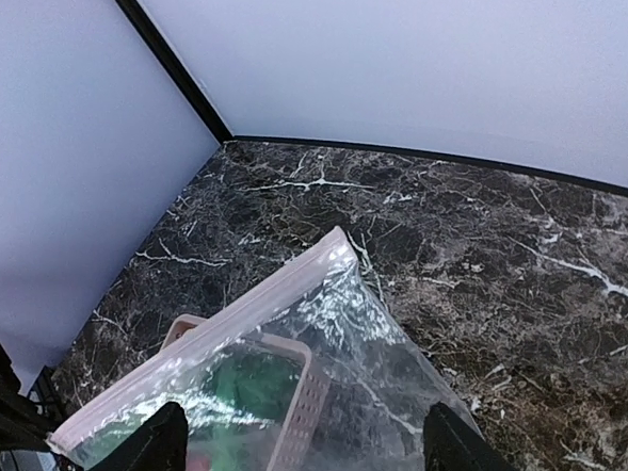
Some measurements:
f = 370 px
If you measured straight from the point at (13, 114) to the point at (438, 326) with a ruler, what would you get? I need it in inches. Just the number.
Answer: 31.4
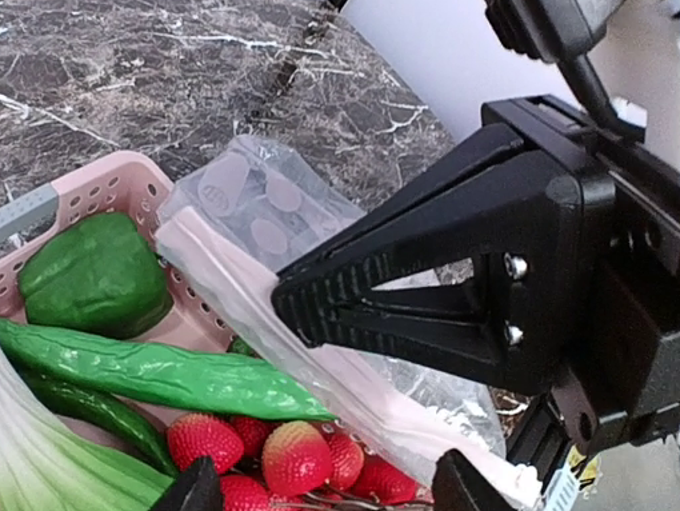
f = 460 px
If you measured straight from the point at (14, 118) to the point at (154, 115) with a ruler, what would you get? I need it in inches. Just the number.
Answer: 5.3
